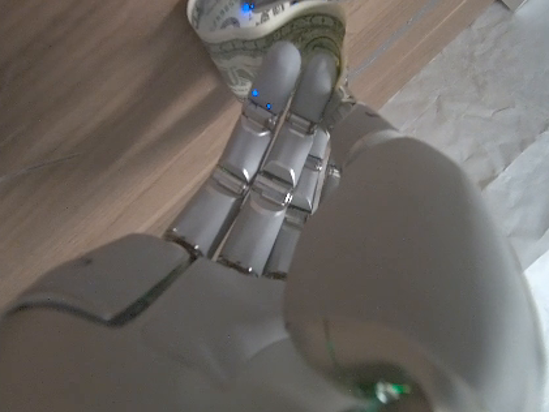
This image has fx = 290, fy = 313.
**Question:** distance between the spot at pixel 85,166 and the dollar bill located at 267,31? No need to be exact.
**Answer:** 11 centimeters

**Question:** Between the spot at pixel 237,218 and the dollar bill located at 267,31, which is further from where the shot was taken?
**Answer:** the dollar bill located at 267,31

**Question:** I need to know if the spot at pixel 47,107 is closer than 6 centimeters to the camera. (yes/no)
**Answer:** no

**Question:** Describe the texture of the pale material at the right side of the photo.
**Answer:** It looks crumpled, with many creases and wrinkles.

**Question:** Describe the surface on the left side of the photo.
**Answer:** It is a brown surface that looks like wood, with visible grain.

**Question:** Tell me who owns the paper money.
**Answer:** Can't tell from the photo.

